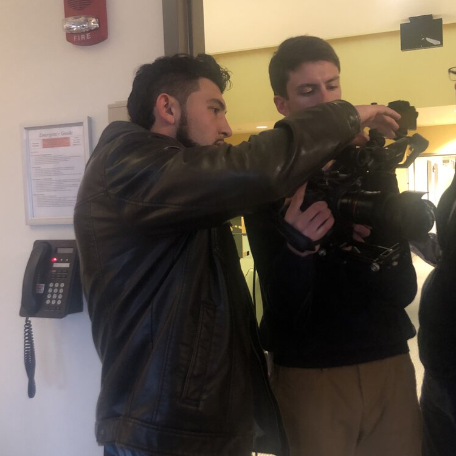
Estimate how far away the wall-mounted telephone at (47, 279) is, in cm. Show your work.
Edge pixels: (51, 240), (51, 318)
Real size across the view ~ 22.0 cm
Size in the image = 318 - 240 = 78 px
Focal length ~ 450 px
Depth = focal length * real size / size in the image = 450 * 22.0 / 78 = 126.9 cm
